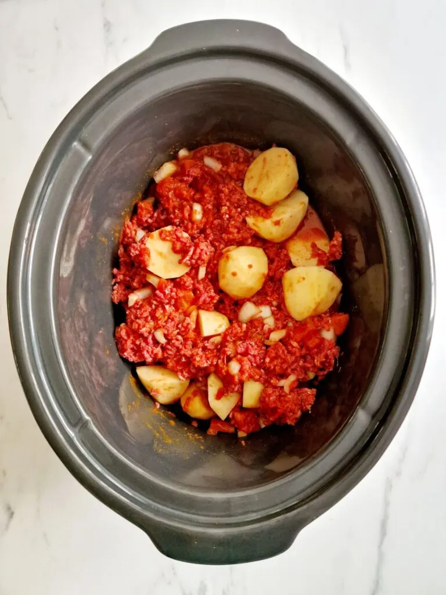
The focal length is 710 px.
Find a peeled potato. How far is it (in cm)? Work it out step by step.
Location: (281, 218)
Edges: (257, 234), (307, 200)
Size in pixels = √((307 - 257)² + (234 - 200)²) = 60 px
True size ≈ 4.3 cm
Depth = focal length × true size / size in pixels = 710 × 4.3 / 60 = 50.9 cm
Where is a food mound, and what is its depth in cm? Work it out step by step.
Location: (229, 290)
Edges: (215, 145), (243, 436)
Size in pixels = √((243 - 215)² + (436 - 145)²) = 292 px
True size ≈ 20.5 cm
Depth = focal length × true size / size in pixels = 710 × 20.5 / 292 = 49.8 cm
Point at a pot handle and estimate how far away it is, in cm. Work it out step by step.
Location: (223, 541)
Edges: (154, 542), (293, 540)
Size in pixels = √((293 - 154)² + (542 - 540)²) = 139 px
True size ≈ 8.3 cm
Depth = focal length × true size / size in pixels = 710 × 8.3 / 139 = 42.4 cm
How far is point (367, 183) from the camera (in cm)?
43.3
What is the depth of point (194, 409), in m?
0.506
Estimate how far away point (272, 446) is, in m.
0.498
